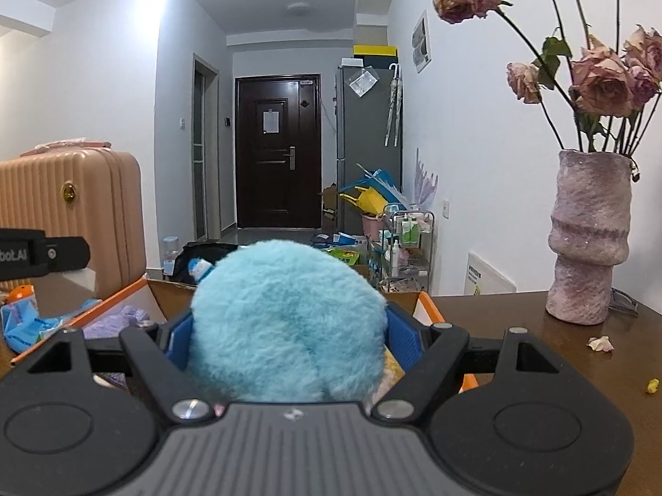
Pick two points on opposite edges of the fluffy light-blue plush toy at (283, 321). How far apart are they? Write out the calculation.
Real size ≈ 6.8 cm
Edges: (193, 319), (387, 324)
Size in pixels = √((387 - 193)² + (324 - 319)²) = 194 px
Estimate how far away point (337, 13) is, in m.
3.381
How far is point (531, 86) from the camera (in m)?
0.384
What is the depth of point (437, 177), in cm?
179.6
